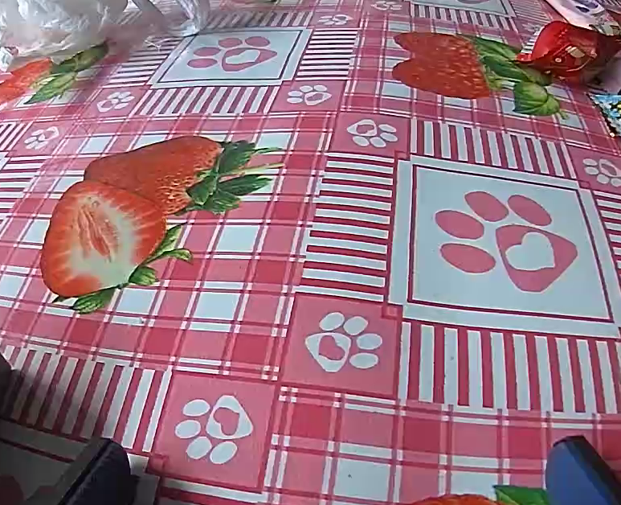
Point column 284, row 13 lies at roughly 0.284 meters from the camera.
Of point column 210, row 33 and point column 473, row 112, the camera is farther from point column 210, row 33.
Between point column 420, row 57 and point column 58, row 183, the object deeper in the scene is point column 420, row 57.
